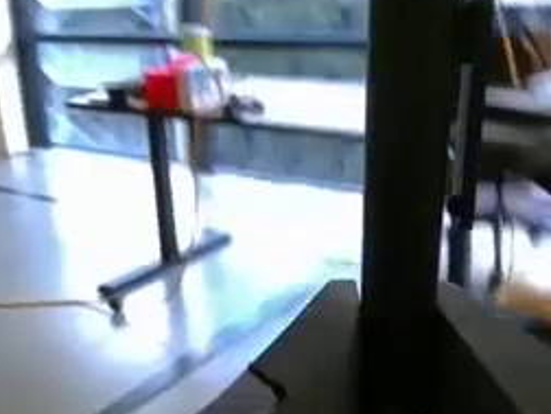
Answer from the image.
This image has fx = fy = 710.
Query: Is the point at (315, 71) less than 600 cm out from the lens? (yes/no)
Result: Yes
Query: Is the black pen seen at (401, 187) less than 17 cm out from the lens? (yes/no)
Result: Yes
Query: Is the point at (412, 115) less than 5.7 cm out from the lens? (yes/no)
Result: No
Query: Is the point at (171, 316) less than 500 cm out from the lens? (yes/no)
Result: Yes
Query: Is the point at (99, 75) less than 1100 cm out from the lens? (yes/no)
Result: Yes
